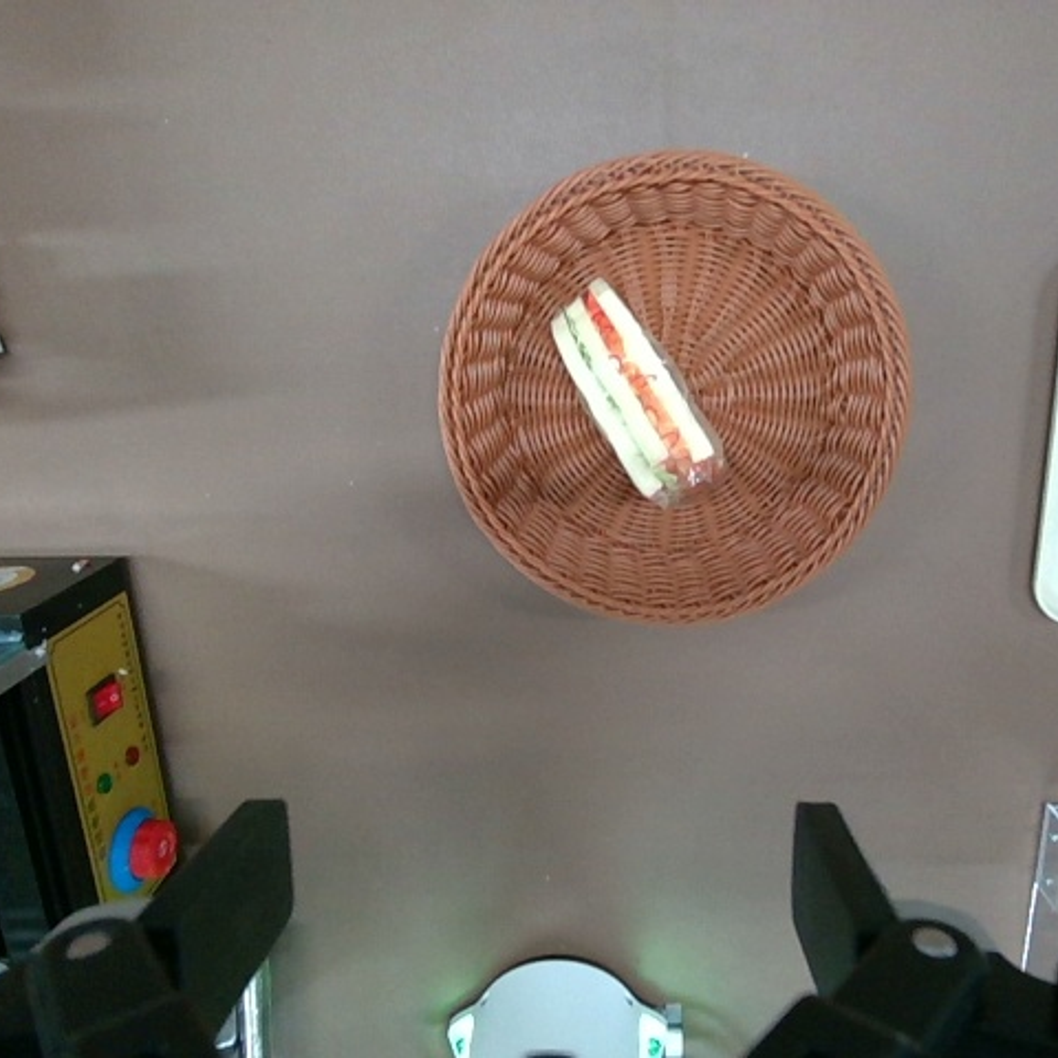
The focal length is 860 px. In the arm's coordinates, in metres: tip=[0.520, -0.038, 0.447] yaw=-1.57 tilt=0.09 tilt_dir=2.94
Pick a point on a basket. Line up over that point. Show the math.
Basket: pixel (494, 441)
Going straight down, the gripper lands at: (602, 454)
Offset right in the picture ~ -0.071 m
Offset up in the picture ~ 0.011 m
Picture right, in the arm's axes = (cos(yaw), sin(yaw)) = (cos(-1.57), sin(-1.57)) = (0.001, -1.000)
Picture up, in the arm's axes = (-sin(yaw), cos(yaw)) = (1.000, 0.001)
Move = offset right * picture right + offset up * picture up = -0.071 * (0.001, -1.000) + 0.011 * (1.000, 0.001) = (0.011, 0.071) m
Goal = tip + move = (0.520, -0.038) + (0.011, 0.071) = (0.531, 0.033) m
Distance to move = sqrt(0.011**2 + 0.071**2) = 0.072 m
Lined up before moving (within 0.02 m)? 0.072 >= 0.02, so no
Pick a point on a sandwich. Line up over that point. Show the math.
Sandwich: pixel (633, 391)
Going straight down, the gripper lands at: (602, 454)
Offset right in the picture ~ 0.021 m
Offset up in the picture ~ 0.049 m
Picture right, in the arm's axes = (cos(yaw), sin(yaw)) = (cos(-1.57), sin(-1.57)) = (0.001, -1.000)
Picture up, in the arm's axes = (-sin(yaw), cos(yaw)) = (1.000, 0.001)
Move = offset right * picture right + offset up * picture up = 0.021 * (0.001, -1.000) + 0.049 * (1.000, 0.001) = (0.049, -0.021) m
Goal = tip + move = (0.520, -0.038) + (0.049, -0.021) = (0.569, -0.059) m
Distance to move = sqrt(0.049**2 + (-0.021)**2) = 0.053 m
Lined up before moving (within 0.02 m)? 0.053 >= 0.02, so no
